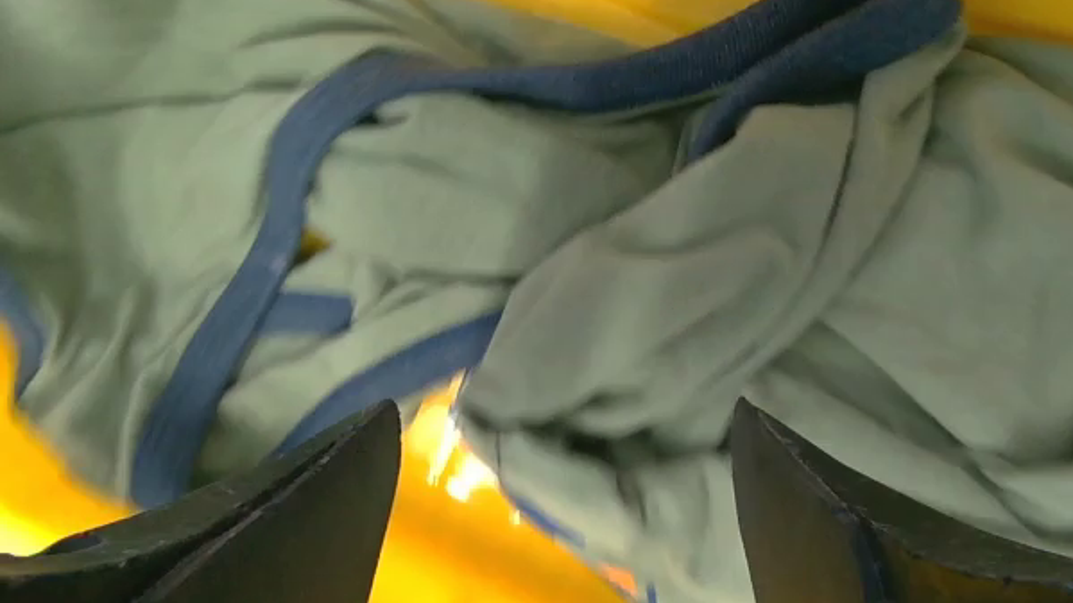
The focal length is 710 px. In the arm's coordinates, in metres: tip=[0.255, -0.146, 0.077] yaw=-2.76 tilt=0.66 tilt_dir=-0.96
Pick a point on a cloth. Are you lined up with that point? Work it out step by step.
Cloth: pixel (866, 231)
Spot straight below the gripper: (584, 388)
Error right in the image ≈ 0.065 m
Error up in the image ≈ 0.039 m
Image right, in the arm's axes = (cos(yaw), sin(yaw)) = (cos(-2.76), sin(-2.76)) = (-0.928, -0.372)
Image up, in the arm's axes = (-sin(yaw), cos(yaw)) = (0.372, -0.928)
Move = error right × image right + error up × image up = 0.065 × (-0.928, -0.372) + 0.039 × (0.372, -0.928) = (-0.046, -0.060) m
New position = tip + move = (0.255, -0.146) + (-0.046, -0.060) = (0.209, -0.206) m
Length of the move = √((-0.046)² + (-0.060)²) = 0.076 m
Lined up (within 0.02 m)? 0.076 ≥ 0.02, so no
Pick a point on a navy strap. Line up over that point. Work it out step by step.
Navy strap: pixel (857, 15)
Spot straight below the gripper: (584, 388)
Error right in the image ≈ 0.059 m
Error up in the image ≈ 0.086 m
Image right, in the arm's axes = (cos(yaw), sin(yaw)) = (cos(-2.76), sin(-2.76)) = (-0.928, -0.372)
Image up, in the arm's axes = (-sin(yaw), cos(yaw)) = (0.372, -0.928)
Move = error right × image right + error up × image up = 0.059 × (-0.928, -0.372) + 0.086 × (0.372, -0.928) = (-0.023, -0.102) m
New position = tip + move = (0.255, -0.146) + (-0.023, -0.102) = (0.232, -0.248) m
Length of the move = √((-0.023)² + (-0.102)²) = 0.105 m
Lined up before the move (within 0.02 m)? 0.105 ≥ 0.02, so no
